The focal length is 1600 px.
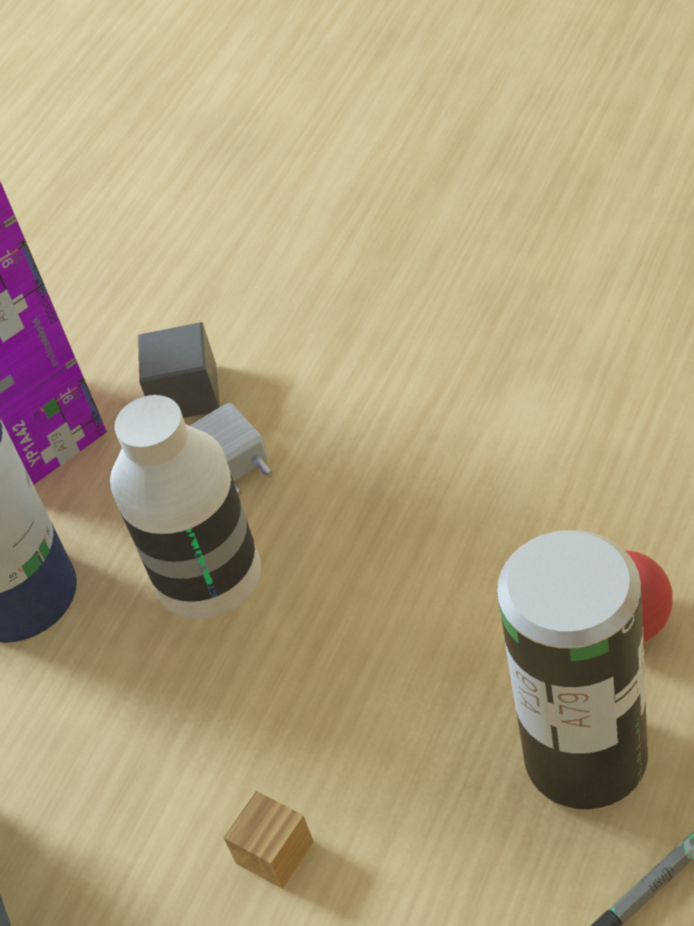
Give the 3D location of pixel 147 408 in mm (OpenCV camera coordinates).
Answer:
(-89, -24, 711)

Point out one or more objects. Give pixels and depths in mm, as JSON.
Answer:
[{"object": "bottle", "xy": [182, 511], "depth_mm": 715}, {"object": "can", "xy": [576, 666], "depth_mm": 590}]

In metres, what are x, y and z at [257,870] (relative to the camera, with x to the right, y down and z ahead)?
(-0.038, 0.173, 0.679)

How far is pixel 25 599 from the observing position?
766 millimetres

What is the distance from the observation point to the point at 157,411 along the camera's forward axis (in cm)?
70.9

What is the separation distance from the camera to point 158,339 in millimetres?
855

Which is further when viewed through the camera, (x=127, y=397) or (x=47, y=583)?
(x=127, y=397)

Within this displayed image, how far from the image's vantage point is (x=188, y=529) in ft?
2.38

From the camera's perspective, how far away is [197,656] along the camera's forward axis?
763 millimetres

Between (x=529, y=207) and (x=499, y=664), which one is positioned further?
(x=529, y=207)

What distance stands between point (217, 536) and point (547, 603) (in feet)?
0.66

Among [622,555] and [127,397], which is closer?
[622,555]

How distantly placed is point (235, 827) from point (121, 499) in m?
0.16

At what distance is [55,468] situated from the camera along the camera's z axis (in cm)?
85.5

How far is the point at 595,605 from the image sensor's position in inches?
23.01

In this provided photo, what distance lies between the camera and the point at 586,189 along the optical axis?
0.93 metres

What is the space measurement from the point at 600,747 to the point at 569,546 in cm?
8.9

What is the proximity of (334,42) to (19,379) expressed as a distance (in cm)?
38.3
